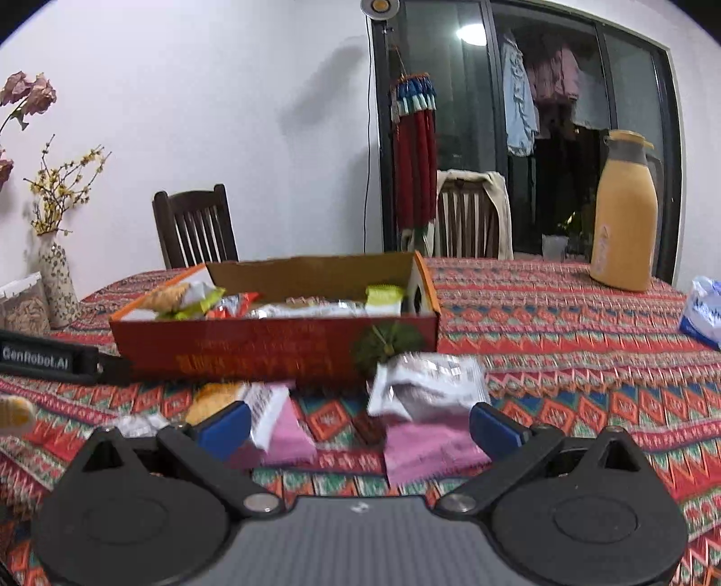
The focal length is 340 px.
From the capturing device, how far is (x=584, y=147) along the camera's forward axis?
2733 millimetres

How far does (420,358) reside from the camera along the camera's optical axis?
241 millimetres

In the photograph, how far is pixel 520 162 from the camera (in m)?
2.786

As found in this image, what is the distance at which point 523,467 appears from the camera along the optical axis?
67mm

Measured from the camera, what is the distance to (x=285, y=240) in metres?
1.952

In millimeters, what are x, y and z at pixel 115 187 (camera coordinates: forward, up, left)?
(671, 375, 672)

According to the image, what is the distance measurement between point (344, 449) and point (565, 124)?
137.67 inches

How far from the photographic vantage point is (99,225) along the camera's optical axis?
63.9 cm

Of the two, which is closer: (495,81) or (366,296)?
(366,296)

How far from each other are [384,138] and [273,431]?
1.720 meters

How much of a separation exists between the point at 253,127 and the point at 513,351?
5.443ft

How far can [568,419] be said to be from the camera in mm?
217

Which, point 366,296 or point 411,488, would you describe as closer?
point 411,488

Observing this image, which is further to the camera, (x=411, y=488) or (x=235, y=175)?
(x=235, y=175)

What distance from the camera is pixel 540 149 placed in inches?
110.86

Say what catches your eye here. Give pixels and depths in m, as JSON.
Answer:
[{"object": "red cardboard box", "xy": [275, 347], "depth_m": 0.264}, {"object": "patterned tablecloth", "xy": [563, 324], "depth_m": 0.373}]

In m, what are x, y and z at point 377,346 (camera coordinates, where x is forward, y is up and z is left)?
(0.256, -0.016, -0.012)

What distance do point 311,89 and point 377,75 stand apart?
15.69 inches
